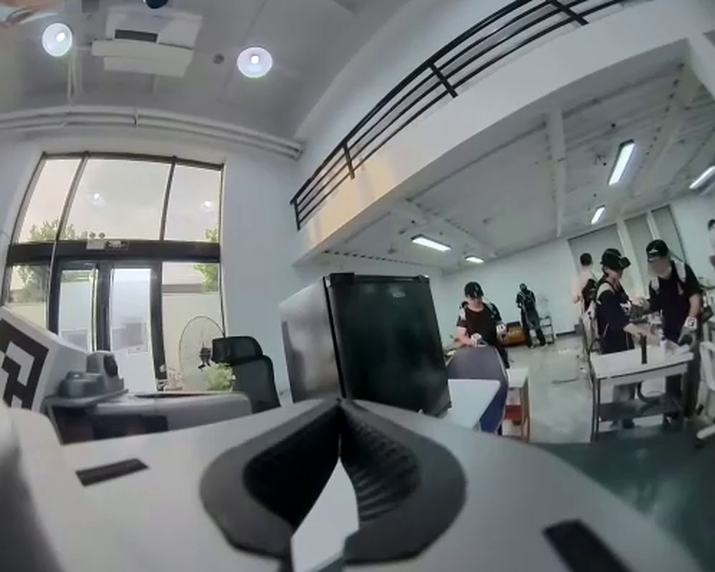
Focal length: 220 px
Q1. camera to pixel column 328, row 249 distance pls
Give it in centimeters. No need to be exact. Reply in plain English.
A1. From the lens, pixel column 328, row 249 is about 401 cm away.

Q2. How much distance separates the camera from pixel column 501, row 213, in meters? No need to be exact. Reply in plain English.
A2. The distance from the camera to pixel column 501, row 213 is 3.36 m.

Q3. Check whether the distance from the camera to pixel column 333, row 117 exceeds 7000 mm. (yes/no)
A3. No.

